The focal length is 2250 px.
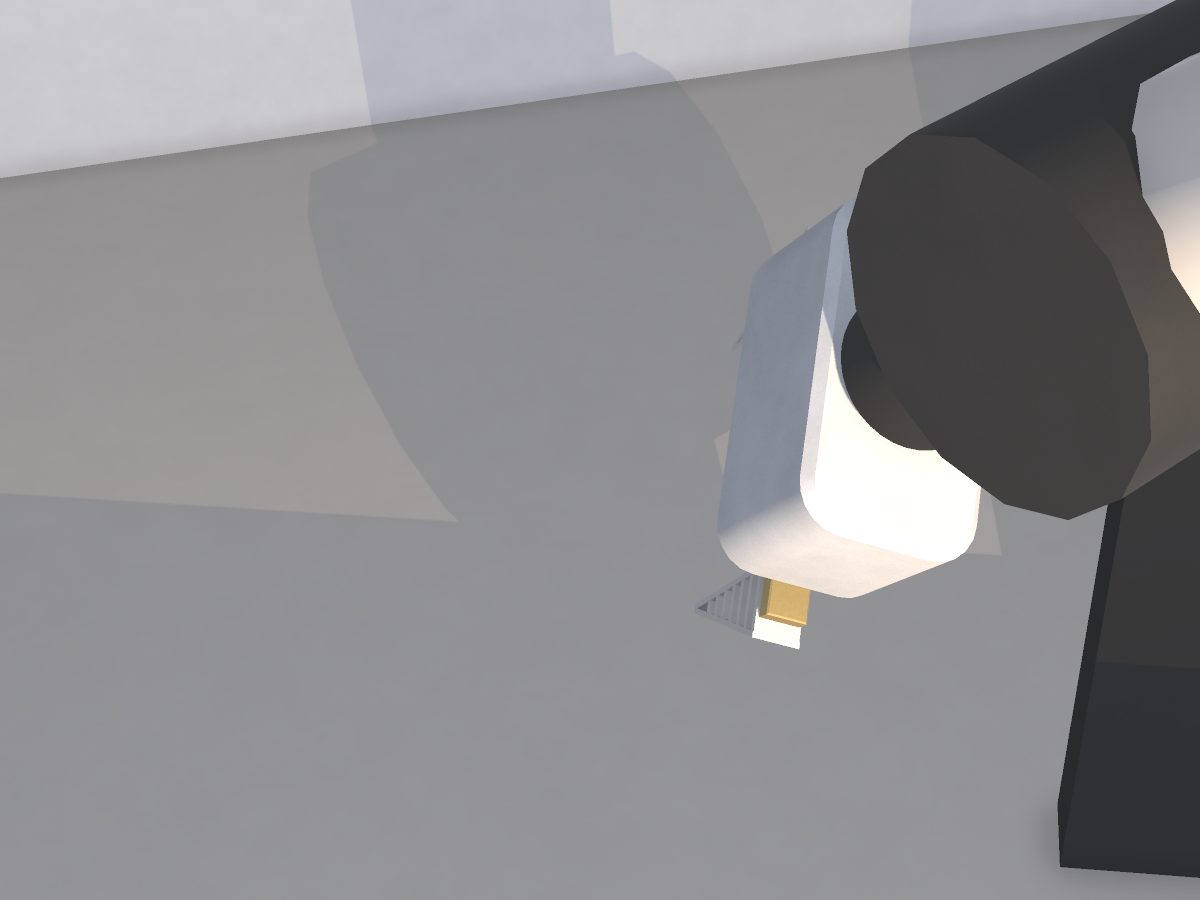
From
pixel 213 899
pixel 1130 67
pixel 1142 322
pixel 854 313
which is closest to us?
pixel 1142 322

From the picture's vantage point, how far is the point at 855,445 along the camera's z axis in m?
0.641

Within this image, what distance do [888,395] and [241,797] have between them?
1.768 meters

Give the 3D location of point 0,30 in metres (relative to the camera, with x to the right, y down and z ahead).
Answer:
(-0.794, -0.556, 2.976)

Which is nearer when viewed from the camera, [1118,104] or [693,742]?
[1118,104]

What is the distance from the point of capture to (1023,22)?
3315 millimetres

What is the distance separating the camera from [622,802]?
7.465 feet

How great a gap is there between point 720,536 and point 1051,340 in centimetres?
19.1

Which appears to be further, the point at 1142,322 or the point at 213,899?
the point at 213,899

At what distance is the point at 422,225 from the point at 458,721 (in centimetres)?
88.0

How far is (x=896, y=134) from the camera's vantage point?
3137mm

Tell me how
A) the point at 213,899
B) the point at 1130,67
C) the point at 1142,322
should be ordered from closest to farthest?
the point at 1142,322 → the point at 1130,67 → the point at 213,899

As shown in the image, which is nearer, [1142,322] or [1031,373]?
[1142,322]

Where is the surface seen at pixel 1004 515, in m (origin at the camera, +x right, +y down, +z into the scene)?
(0.462, 0.075, 2.567)

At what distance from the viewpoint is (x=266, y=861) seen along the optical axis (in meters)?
2.234

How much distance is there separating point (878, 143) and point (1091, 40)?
0.419 metres

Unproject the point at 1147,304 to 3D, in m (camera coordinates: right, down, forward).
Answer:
(0.119, -0.032, 0.487)

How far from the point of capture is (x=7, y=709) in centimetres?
239.3

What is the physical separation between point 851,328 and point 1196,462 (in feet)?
4.117

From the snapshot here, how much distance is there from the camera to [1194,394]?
19.74 inches

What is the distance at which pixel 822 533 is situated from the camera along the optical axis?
638mm

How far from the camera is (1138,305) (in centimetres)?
48.5
